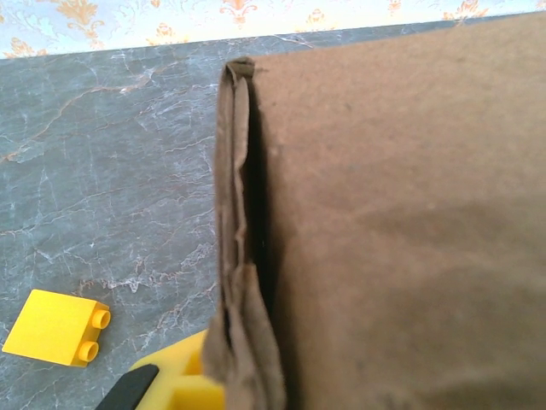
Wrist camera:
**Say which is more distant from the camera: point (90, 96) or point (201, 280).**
point (90, 96)

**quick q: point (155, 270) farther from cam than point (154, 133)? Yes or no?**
no

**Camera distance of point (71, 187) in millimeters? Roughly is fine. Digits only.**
229

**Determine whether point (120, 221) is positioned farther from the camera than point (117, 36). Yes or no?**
no

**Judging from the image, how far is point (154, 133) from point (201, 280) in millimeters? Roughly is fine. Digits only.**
121

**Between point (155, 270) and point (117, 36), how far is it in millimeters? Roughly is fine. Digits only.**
240

